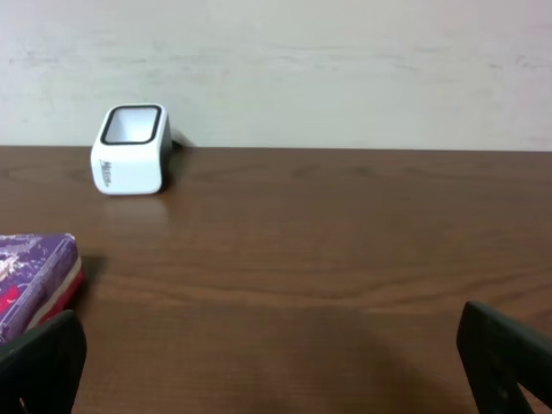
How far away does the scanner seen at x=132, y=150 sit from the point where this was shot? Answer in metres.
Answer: Roughly 0.458 m.
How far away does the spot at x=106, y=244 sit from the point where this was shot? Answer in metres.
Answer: Roughly 0.397 m.
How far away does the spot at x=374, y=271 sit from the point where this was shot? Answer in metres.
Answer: Roughly 0.361 m.
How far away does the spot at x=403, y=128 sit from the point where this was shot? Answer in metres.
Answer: Roughly 0.595 m.
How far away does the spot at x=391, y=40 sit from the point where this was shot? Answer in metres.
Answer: Roughly 0.530 m.
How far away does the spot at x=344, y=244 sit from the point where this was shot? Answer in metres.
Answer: Roughly 0.396 m.
